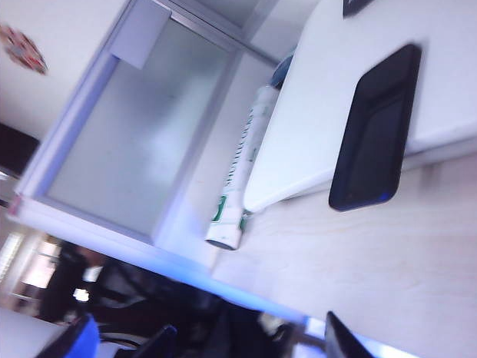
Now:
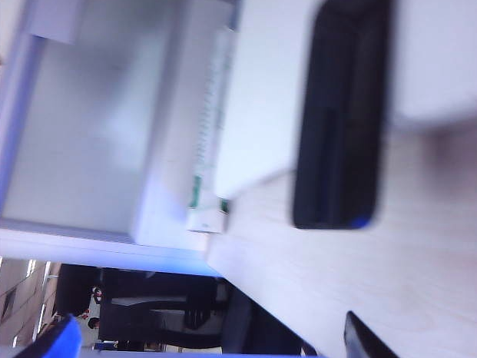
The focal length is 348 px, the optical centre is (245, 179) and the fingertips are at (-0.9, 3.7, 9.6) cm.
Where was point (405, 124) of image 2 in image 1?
[420, 146]
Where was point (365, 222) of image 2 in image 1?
[388, 198]
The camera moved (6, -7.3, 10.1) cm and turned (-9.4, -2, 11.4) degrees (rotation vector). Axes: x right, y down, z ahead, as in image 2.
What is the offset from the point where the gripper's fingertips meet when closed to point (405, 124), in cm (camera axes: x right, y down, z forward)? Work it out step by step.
Same point in image 1: (420, 146)
Lens distortion: small
With the camera's turn undone = (420, 146) rotated by (9.4, 2, -11.4) degrees = (426, 48)
Parallax in y = 48 - 124 = -76 px
Pixels from centre = 48 - 179 = -131 px
Depth = (focal length * move down - pixels from centre * move ahead) / parallax = (348 * (-7.3) - (-131) * 10.1) / (-76) = (-2540.4 - (-1323.1)) / (-76) = -1217.3 / (-76) = 16.0 cm
Right of the camera = (x - centre x) * depth / focal length = (405 - 245) * 16.0 / 348 = 7.4 cm
Down from the camera = (y - centre y) * depth / focal length = (124 - 179) * 16.0 / 348 = -2.5 cm
Offset = (right, down, depth) - fingertips = (7.4, -2.5, 16.0) - (-0.9, 3.7, 9.6) = (8.3, -6.2, 6.4) cm
Between the fingers? no
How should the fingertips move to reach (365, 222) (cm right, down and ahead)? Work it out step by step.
Same point in image 1: (388, 198)
Lens distortion: small
With the camera's turn undone = (388, 198) rotated by (9.4, 2, -11.4) degrees = (399, 110)
Parallax in y = 110 - 222 = -112 px
Pixels from centre = 110 - 179 = -69 px
Depth = (focal length * move down - pixels from centre * move ahead) / parallax = (348 * (-7.3) - (-69) * 10.1) / (-112) = (-2540.4 - (-696.9)) / (-112) = -1843.5 / (-112) = 16.5 cm
Right of the camera = (x - centre x) * depth / focal length = (365 - 245) * 16.5 / 348 = 5.7 cm
Down from the camera = (y - centre y) * depth / focal length = (222 - 179) * 16.5 / 348 = 2.0 cm
Offset = (right, down, depth) - fingertips = (5.7, 2.0, 16.5) - (-0.9, 3.7, 9.6) = (6.6, -1.7, 6.9) cm
Between the fingers? no
